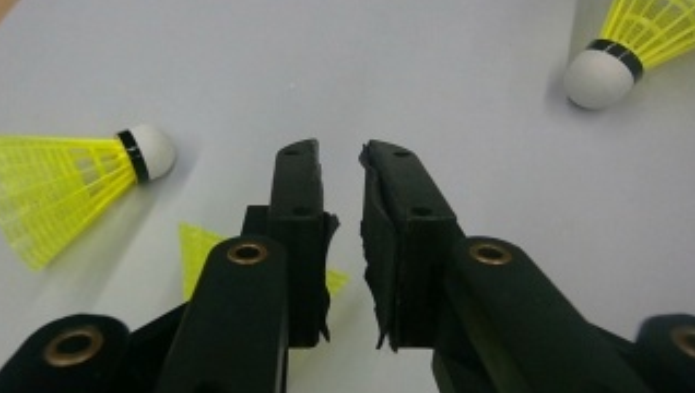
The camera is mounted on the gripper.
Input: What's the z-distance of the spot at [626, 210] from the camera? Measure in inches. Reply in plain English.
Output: The camera is 8 inches from the spot at [626, 210].
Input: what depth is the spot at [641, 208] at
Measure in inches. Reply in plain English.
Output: Depth: 8 inches.
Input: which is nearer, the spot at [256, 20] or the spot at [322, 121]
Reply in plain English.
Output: Going with the spot at [322, 121].
